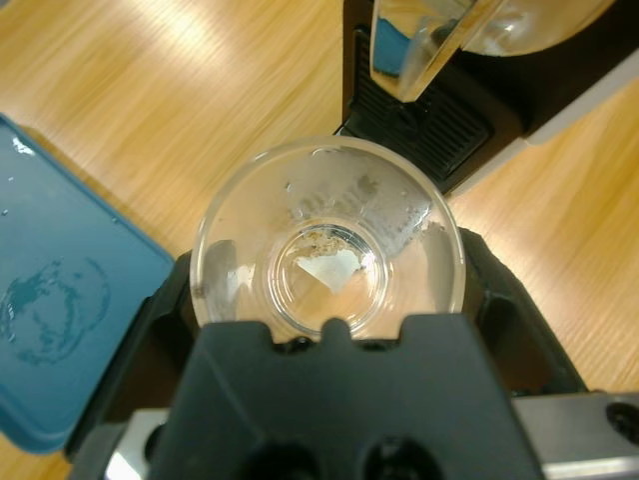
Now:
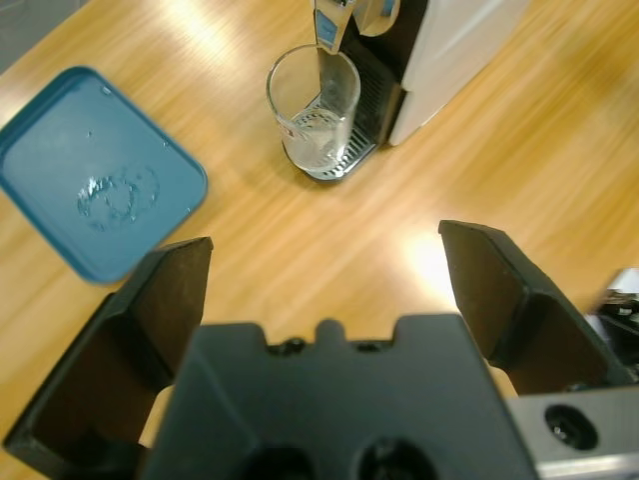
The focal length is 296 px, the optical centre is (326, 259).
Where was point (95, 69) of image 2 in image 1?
[6, 114]
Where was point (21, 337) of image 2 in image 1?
out of view
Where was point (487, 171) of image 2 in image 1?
[593, 220]
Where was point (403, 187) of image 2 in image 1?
hidden
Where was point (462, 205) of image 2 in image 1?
[565, 275]
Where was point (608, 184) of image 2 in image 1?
out of view
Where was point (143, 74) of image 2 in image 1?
[72, 114]
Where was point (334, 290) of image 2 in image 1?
hidden
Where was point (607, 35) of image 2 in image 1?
out of view
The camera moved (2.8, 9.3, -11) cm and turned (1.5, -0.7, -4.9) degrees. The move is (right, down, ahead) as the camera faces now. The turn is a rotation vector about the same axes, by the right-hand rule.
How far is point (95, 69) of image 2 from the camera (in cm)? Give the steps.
In image 1: (6, 114)
Lens distortion: too large to triangulate
Estimated depth ≈ 33.3 cm
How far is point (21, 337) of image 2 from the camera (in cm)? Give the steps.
In image 1: out of view, so can't triangulate
Estimated depth ≈ 30.3 cm
